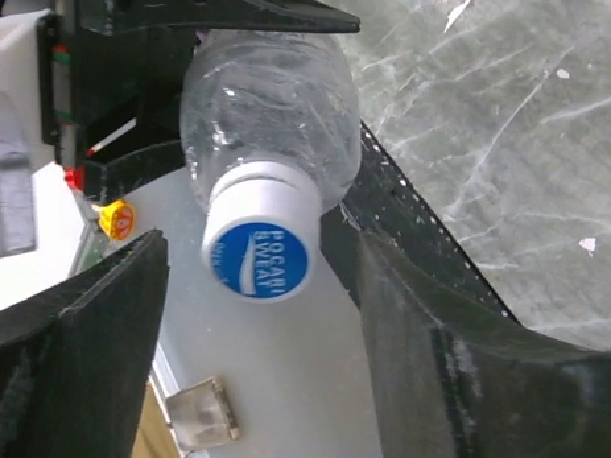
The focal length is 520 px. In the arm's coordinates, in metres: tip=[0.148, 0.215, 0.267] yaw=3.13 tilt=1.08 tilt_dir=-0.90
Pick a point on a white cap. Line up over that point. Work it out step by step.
White cap: at (265, 206)
Spot straight below the gripper: (261, 238)
Error right in the image ≈ 0.007 m
Error up in the image ≈ 0.011 m
Image right, in the arm's axes = (cos(yaw), sin(yaw)) = (cos(3.13), sin(3.13)) = (-1.000, 0.012)
Image up, in the arm's axes = (-sin(yaw), cos(yaw)) = (-0.012, -1.000)
Move = error right * image right + error up * image up = 0.007 * (-1.000, 0.012) + 0.011 * (-0.012, -1.000) = (-0.007, -0.011) m
Target = tip + move = (0.148, 0.215) + (-0.007, -0.011) = (0.141, 0.204) m
Distance to move = sqrt((-0.007)^2 + (-0.011)^2) = 0.013 m
Lined up to begin with (within 0.02 m)? 0.013 < 0.02, so yes
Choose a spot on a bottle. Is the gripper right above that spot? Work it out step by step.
Bottle: at (268, 110)
Spot straight below the gripper: (261, 238)
Error right in the image ≈ -0.034 m
Error up in the image ≈ 0.037 m
Image right, in the arm's axes = (cos(yaw), sin(yaw)) = (cos(3.13), sin(3.13)) = (-1.000, 0.012)
Image up, in the arm's axes = (-sin(yaw), cos(yaw)) = (-0.012, -1.000)
Move = error right * image right + error up * image up = -0.034 * (-1.000, 0.012) + 0.037 * (-0.012, -1.000) = (0.034, -0.037) m
Target = tip + move = (0.148, 0.215) + (0.034, -0.037) = (0.182, 0.178) m
Distance to move = sqrt(0.034^2 + (-0.037)^2) = 0.050 m
Lined up (within 0.02 m)? 0.050 >= 0.02, so no
